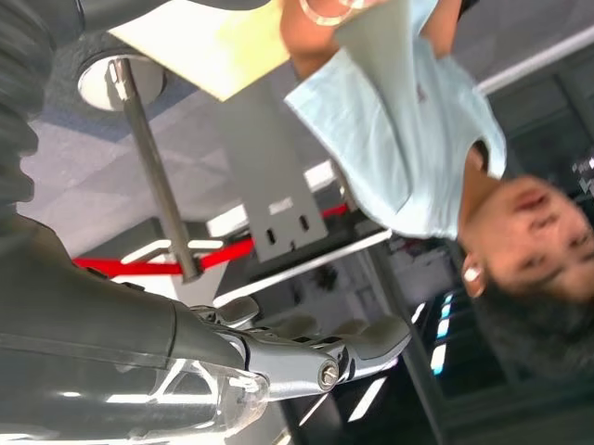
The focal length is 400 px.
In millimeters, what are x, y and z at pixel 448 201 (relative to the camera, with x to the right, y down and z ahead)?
(236, -32, 620)

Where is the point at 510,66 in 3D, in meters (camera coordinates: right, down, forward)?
(1.699, -1.248, 3.166)

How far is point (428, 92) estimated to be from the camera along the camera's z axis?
651 millimetres

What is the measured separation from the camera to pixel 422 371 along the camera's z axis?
3.249 m

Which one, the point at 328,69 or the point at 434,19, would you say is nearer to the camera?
the point at 328,69

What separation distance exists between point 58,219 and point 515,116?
3.627m

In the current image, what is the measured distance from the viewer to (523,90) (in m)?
3.412

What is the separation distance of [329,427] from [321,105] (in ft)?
12.678

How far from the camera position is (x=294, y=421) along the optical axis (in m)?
3.696

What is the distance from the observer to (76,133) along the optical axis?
1.831m

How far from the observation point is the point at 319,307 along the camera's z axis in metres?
3.819

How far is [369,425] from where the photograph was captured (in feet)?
11.879

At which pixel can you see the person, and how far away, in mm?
[410,139], 565 mm

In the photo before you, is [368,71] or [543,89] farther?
[543,89]

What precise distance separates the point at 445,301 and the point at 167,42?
3.337 meters

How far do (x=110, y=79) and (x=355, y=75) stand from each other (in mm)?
1382

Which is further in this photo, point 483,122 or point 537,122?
point 537,122

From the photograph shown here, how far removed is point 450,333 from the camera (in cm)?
330.7
